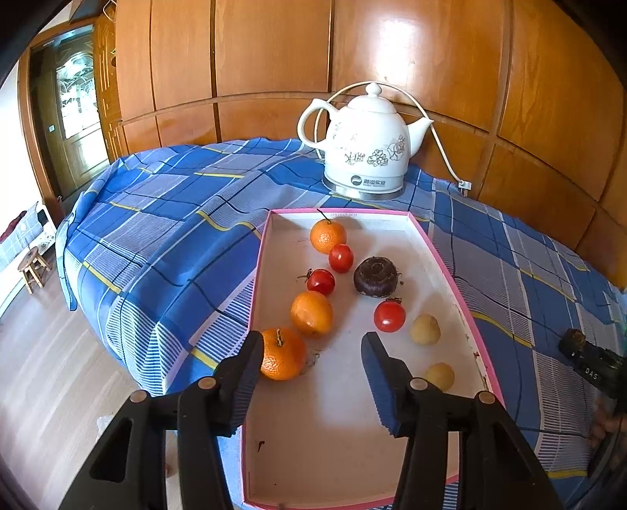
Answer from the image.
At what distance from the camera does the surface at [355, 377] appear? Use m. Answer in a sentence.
The camera is 0.172m from the surface at [355, 377].
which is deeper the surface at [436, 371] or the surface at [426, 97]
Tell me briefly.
Probably the surface at [426, 97].
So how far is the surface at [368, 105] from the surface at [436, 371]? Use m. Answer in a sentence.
It comes to 0.371m.
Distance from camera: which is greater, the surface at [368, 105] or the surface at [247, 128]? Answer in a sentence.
The surface at [247, 128] is further away.
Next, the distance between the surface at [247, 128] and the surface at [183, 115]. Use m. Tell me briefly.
~0.306m
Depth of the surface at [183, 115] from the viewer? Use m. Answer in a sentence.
That's 0.638m.
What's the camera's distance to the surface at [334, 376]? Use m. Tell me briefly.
0.173m, roughly.
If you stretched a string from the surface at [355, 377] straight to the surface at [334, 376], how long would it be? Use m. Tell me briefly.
Best guess: 0.017m.
